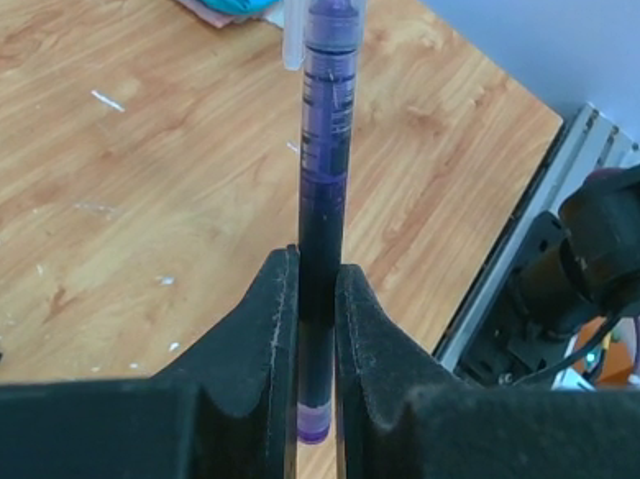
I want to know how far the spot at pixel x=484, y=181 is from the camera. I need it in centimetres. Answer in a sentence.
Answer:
The distance from the camera to the spot at pixel x=484, y=181 is 58.6 cm.
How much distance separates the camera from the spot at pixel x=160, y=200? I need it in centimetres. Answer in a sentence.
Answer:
The spot at pixel x=160, y=200 has a depth from the camera of 43.4 cm.
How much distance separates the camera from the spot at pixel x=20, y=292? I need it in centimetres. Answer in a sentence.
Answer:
The z-distance from the camera to the spot at pixel x=20, y=292 is 36.7 cm.
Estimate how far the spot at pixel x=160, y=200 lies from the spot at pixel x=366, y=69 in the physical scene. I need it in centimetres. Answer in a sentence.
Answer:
The distance from the spot at pixel x=366, y=69 to the spot at pixel x=160, y=200 is 25.7 cm.
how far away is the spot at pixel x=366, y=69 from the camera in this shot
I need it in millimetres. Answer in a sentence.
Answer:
The distance from the camera to the spot at pixel x=366, y=69 is 592 mm.
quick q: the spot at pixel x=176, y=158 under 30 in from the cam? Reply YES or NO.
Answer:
YES
